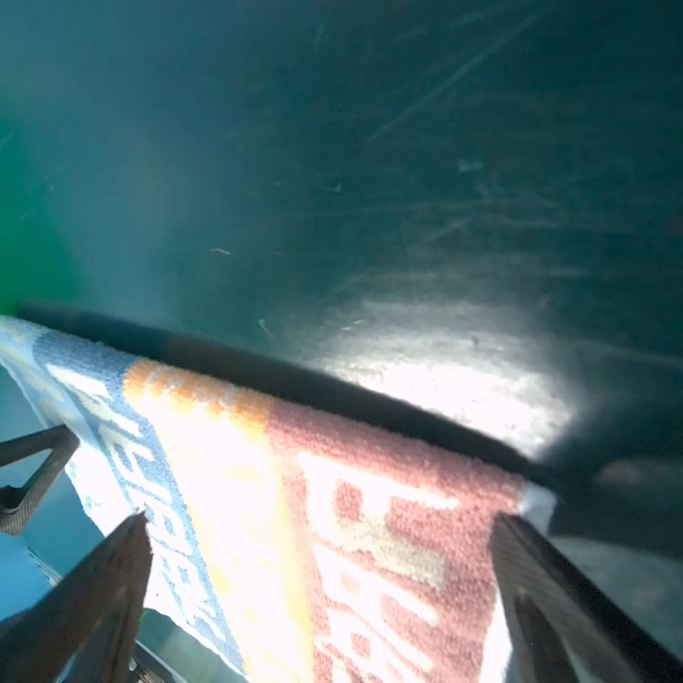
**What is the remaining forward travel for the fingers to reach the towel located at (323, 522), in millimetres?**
18

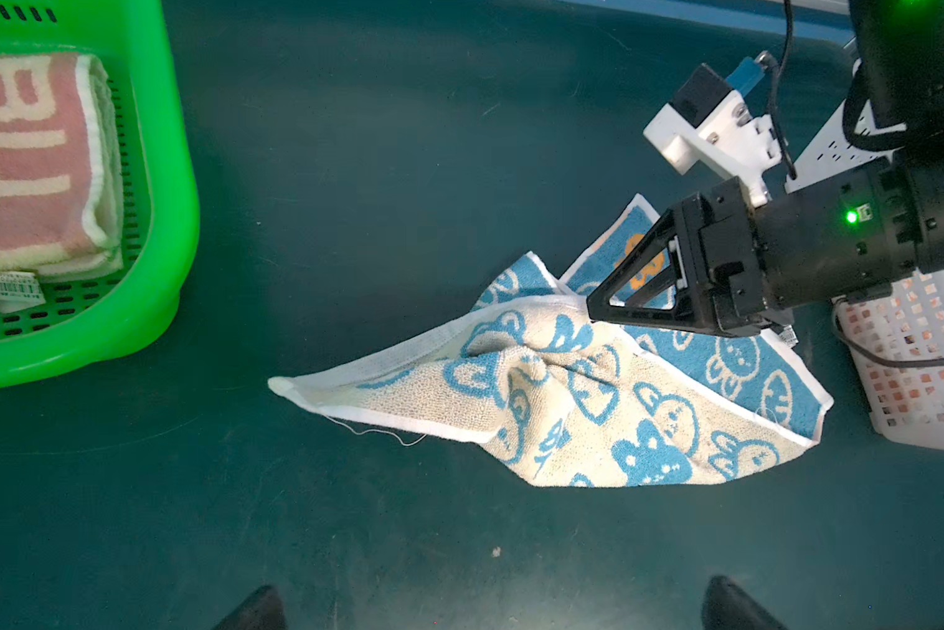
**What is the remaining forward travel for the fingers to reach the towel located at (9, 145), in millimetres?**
191

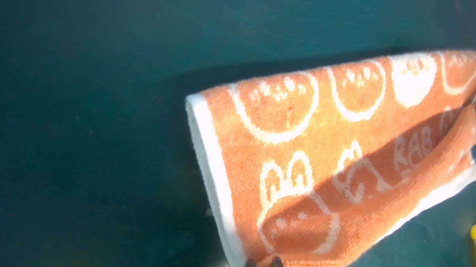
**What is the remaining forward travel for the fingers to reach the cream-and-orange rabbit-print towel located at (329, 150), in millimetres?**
46

